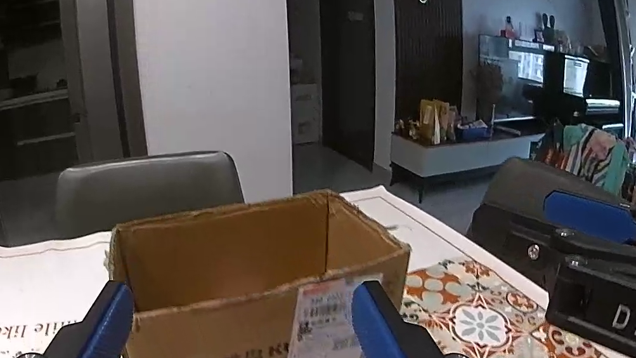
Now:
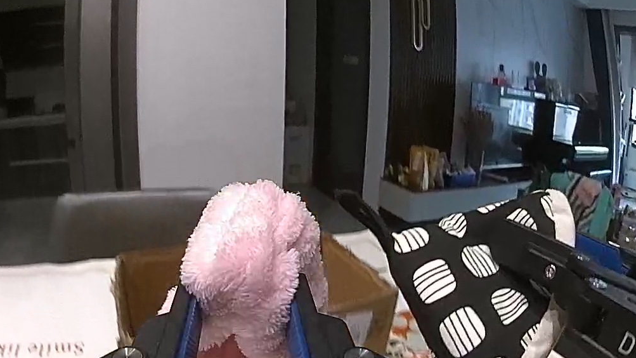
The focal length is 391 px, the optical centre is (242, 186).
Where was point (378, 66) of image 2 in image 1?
[383, 20]
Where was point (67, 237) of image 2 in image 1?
[73, 211]
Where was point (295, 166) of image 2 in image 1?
[305, 125]
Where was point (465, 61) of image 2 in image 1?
[471, 13]
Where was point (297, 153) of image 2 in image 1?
[306, 111]
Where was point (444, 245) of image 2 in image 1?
moved
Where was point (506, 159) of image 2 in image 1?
[518, 112]
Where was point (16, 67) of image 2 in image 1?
[17, 47]
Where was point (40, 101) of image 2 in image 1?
[43, 79]
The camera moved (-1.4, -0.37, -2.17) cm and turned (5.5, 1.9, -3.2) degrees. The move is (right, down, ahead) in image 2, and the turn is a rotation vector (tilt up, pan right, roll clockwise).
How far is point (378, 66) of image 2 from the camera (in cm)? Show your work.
In image 1: (383, 20)
Lens distortion: too large to triangulate
Depth ≈ 259.0 cm
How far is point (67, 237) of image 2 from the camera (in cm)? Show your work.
In image 1: (73, 211)
Lens distortion: too large to triangulate
Depth ≈ 69.4 cm
